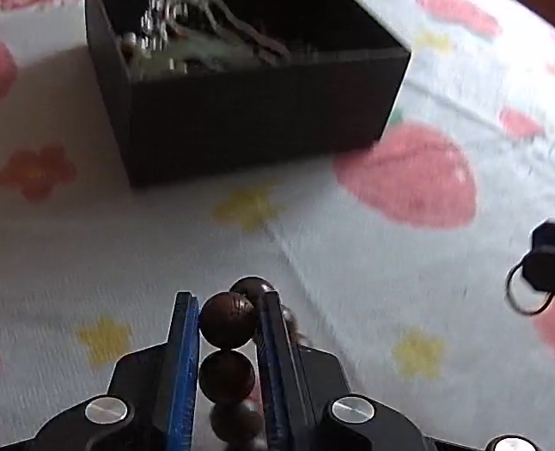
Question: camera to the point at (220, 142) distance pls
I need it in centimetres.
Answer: Maybe 21.7 centimetres.

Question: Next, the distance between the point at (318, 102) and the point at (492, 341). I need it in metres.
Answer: Roughly 0.125 metres.

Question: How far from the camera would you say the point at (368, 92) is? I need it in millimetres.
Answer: Somewhere near 231 millimetres.

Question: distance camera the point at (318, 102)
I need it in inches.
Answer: It's roughly 8.8 inches from the lens.

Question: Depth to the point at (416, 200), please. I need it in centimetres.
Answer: About 24.6 centimetres.

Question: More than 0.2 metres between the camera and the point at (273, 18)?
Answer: yep

